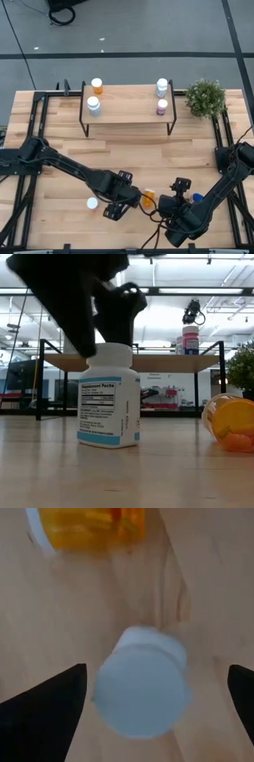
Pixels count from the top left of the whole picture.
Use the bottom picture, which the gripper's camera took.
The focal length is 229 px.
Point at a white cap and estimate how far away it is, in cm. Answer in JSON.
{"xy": [142, 684], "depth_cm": 9.3}
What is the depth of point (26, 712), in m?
0.062
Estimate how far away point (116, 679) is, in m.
0.093
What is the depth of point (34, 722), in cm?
6.1
